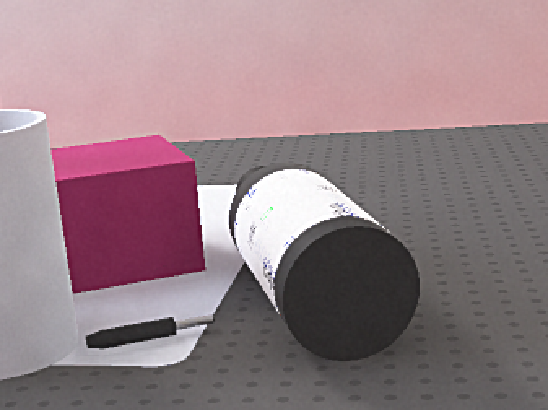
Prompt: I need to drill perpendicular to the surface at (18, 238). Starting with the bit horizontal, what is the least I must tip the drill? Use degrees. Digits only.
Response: 0

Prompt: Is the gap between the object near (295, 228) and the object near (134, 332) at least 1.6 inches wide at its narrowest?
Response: No

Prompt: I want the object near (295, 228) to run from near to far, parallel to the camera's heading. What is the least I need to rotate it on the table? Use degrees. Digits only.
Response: 12

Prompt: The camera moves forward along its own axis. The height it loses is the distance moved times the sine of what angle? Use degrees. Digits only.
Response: 15

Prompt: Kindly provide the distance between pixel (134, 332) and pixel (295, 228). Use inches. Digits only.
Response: 3.4

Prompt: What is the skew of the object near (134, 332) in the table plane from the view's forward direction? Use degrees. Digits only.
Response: 72

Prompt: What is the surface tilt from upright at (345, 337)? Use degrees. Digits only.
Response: 0

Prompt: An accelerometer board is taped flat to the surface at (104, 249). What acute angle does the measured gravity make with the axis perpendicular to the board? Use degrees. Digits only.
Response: 90

